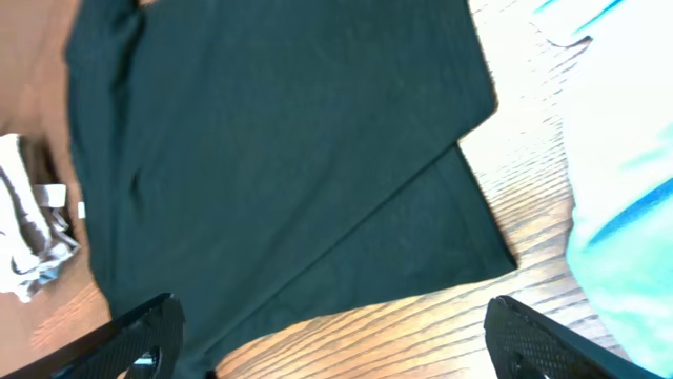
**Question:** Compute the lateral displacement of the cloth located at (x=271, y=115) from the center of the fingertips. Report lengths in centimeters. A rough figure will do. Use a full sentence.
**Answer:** The lateral move that lines the hand up with the cloth located at (x=271, y=115) is 6 centimeters left.

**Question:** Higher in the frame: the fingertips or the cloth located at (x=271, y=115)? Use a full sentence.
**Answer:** The cloth located at (x=271, y=115) is higher in the frame.

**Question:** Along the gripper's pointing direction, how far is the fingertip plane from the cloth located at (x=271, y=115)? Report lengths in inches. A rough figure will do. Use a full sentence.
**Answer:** The axial distance from the jaws to the cloth located at (x=271, y=115) is 10 inches.

